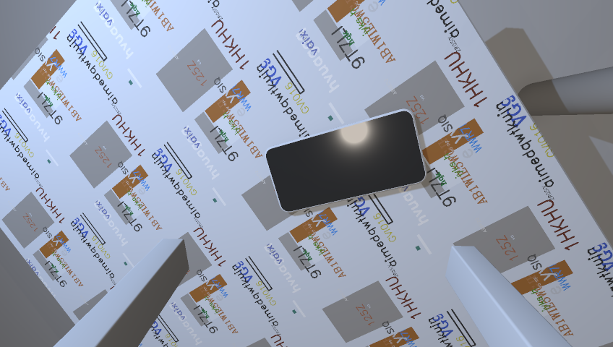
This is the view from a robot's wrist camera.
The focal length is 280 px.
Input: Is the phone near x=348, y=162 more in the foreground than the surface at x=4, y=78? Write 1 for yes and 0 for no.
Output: 1
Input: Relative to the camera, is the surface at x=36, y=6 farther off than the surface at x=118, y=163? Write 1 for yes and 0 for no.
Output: 1
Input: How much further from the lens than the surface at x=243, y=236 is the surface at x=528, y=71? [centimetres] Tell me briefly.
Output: 45.1 centimetres more distance.
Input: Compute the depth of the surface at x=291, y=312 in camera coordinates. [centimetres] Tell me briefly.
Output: 32.1 centimetres.
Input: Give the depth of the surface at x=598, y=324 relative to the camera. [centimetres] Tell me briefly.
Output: Around 26.2 centimetres.
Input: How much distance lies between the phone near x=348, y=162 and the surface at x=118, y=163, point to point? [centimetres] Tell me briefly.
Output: Around 26.8 centimetres, point to point.
